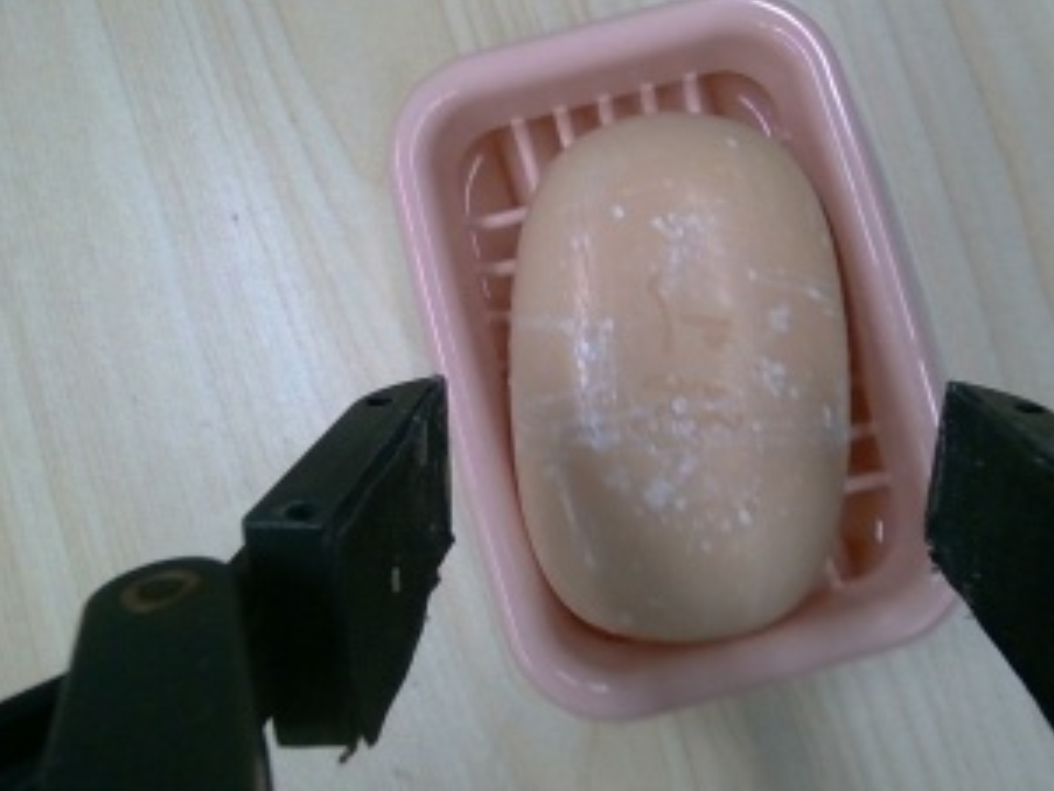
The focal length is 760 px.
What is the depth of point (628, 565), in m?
0.119
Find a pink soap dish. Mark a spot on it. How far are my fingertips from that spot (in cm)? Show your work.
Where the fingertips would meet: at (674, 429), depth ≈ 11.2 cm
Pink soap dish: at (723, 54), depth ≈ 13.8 cm
Forward = object depth - fingertip depth = 13.8 - 11.2 = 2.6 cm
Right of the fingertips ≈ 1.1 cm
Down from the fingertips ≈ -6.6 cm
Straight-line distance = √(forward² + right² + down²) = √(2.6² + 1.1² + (-6.6)²) = 7.2 cm
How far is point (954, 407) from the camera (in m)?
0.092
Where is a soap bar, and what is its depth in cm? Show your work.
Position in the image: (681, 327)
Edge pixels: (669, 113), (690, 638)
Apparent span = √((690 - 669)² + (638 - 113)²) = 525 px
Actual span ≈ 8.7 cm
Distance from the camera = focal length · actual span / apparent span = 760 · 8.7 / 525 = 12.6 cm
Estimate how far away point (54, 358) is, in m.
0.166
